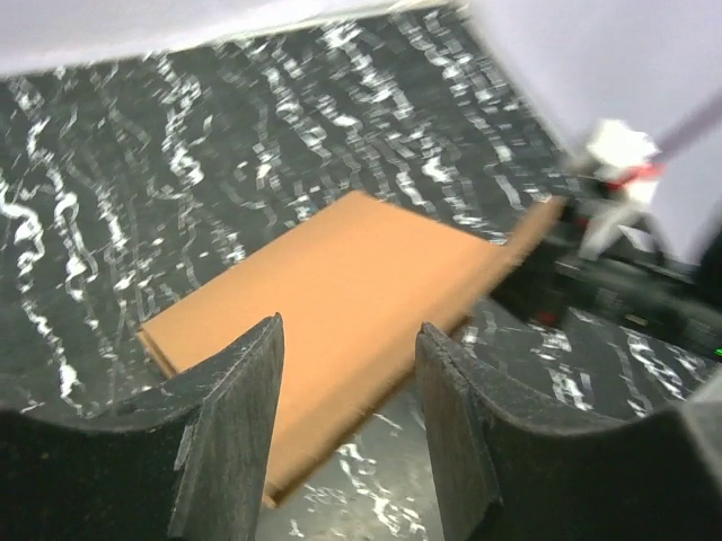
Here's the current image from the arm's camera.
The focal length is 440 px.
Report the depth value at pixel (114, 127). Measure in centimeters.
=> 50 centimeters.
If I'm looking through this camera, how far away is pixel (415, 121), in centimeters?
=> 63 centimeters.
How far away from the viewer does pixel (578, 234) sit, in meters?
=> 0.30 meters.
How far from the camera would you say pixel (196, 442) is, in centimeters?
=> 7 centimeters.
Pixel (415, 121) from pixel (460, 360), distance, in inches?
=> 23 inches.
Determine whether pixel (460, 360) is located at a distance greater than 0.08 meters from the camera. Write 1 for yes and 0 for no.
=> 1
